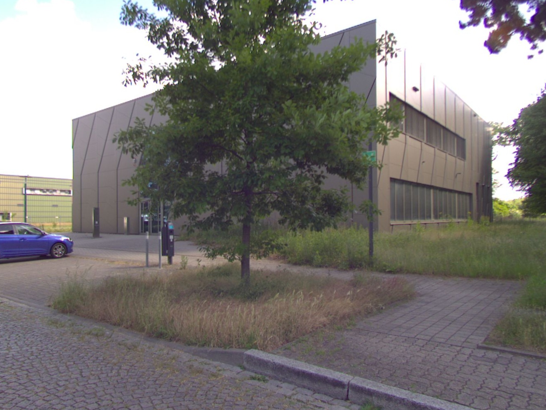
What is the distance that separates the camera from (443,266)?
1063cm

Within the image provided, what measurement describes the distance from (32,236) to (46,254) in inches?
34.3

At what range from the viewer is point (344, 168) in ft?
22.8

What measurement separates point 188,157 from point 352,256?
248 inches

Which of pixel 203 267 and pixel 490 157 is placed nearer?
pixel 203 267

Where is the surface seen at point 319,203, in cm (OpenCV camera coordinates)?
(93, -4, 862)

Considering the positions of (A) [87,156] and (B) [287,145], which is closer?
(B) [287,145]

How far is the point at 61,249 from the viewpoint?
50.8ft

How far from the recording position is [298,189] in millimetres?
7539

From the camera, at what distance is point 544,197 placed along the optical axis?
145 feet

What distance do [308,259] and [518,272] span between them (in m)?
5.18

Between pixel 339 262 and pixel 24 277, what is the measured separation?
357 inches

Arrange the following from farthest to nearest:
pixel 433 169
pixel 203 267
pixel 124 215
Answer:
pixel 124 215 > pixel 433 169 > pixel 203 267

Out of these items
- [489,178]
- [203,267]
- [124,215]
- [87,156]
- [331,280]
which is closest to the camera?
[331,280]

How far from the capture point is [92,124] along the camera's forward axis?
32918 mm

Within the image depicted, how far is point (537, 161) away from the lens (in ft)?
148

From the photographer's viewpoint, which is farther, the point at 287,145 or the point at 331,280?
the point at 331,280

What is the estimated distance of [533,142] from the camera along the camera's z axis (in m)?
47.9

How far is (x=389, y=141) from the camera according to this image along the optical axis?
5.61m

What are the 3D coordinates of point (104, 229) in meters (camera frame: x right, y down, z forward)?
(-13.48, 1.86, 31.40)

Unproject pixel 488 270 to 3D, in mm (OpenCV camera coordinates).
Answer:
(4942, 1477, 10195)

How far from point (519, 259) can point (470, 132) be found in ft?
85.3

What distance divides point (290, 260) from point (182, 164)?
6.98m
